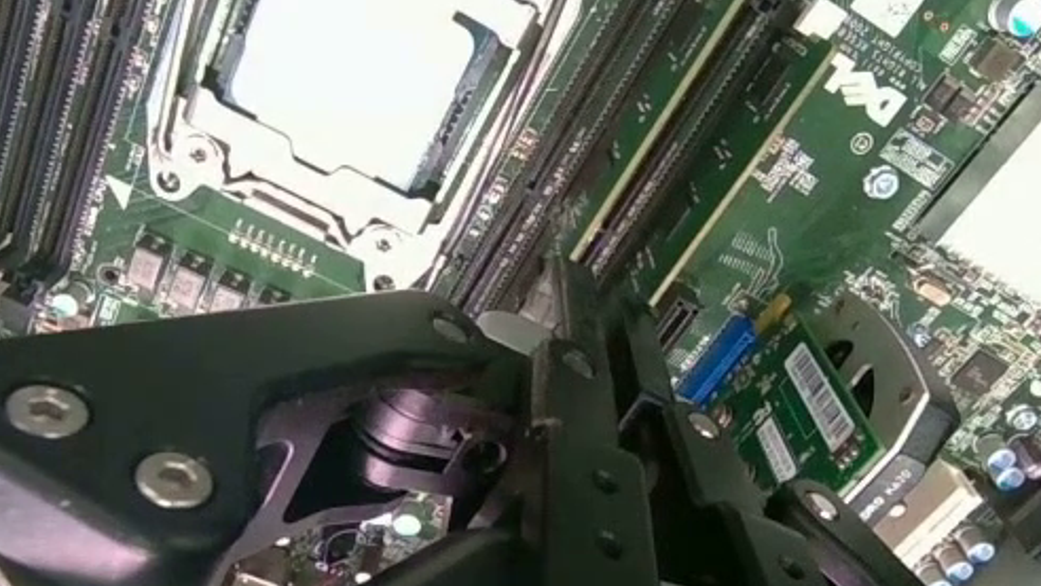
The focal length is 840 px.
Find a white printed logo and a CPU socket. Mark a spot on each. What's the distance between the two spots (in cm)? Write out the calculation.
White printed logo: at (857, 87), depth ≈ 19.0 cm
CPU socket: at (373, 24), depth ≈ 17.5 cm
Gap across the image ≈ 10.8 cm
Depth gap = 19.0 − 17.5 = 1.5 cm
Straight-line distance = √(gap across the image² + depth gap²) = √(10.8² + 1.5²) = 10.9 cm
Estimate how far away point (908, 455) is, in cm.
15.8
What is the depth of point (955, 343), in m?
0.226
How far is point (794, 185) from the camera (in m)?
0.202
